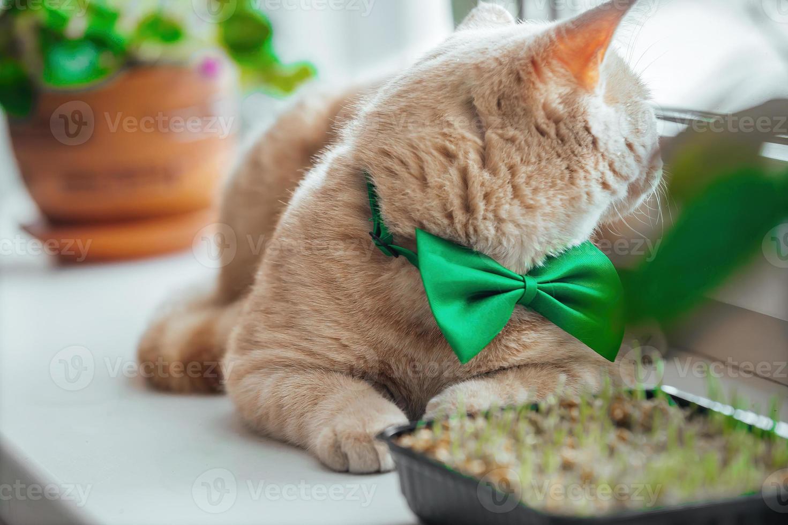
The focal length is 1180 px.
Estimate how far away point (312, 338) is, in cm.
56.3
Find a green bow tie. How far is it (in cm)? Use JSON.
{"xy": [500, 291], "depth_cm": 53.9}
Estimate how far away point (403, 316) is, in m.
0.554
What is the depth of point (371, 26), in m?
1.048
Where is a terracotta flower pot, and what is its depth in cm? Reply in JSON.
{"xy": [130, 150], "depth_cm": 90.9}
